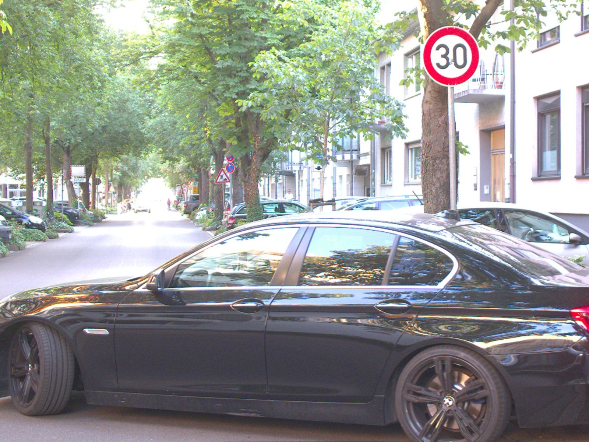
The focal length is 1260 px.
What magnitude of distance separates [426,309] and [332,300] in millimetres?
642

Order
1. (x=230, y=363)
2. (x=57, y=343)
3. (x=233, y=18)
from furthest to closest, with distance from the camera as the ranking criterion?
(x=233, y=18) → (x=57, y=343) → (x=230, y=363)

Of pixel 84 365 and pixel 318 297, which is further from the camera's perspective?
pixel 84 365

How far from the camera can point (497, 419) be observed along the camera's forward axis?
7406mm

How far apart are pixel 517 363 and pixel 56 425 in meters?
3.19

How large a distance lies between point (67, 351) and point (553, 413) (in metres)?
3.31

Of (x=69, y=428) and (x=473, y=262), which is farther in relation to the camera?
(x=69, y=428)

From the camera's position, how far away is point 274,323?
26.0ft

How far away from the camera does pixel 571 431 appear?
7130 mm

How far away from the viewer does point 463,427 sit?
7452 mm

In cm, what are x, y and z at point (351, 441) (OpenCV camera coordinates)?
(37, 140, 809)

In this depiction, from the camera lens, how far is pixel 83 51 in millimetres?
40227

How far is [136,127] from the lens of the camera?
255 ft

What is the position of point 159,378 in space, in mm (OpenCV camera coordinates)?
(-890, 1027, 8327)

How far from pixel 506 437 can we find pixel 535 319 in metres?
0.72

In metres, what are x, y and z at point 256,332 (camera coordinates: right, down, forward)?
(-0.24, 0.69, 7.92)

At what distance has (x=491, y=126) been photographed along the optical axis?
116 feet

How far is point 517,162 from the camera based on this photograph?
32.0 meters

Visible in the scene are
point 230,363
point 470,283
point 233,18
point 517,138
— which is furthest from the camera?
point 233,18

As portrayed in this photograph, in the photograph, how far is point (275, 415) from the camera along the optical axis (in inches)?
312

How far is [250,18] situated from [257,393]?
30.8 metres

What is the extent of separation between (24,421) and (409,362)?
279cm

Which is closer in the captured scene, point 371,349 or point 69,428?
point 371,349
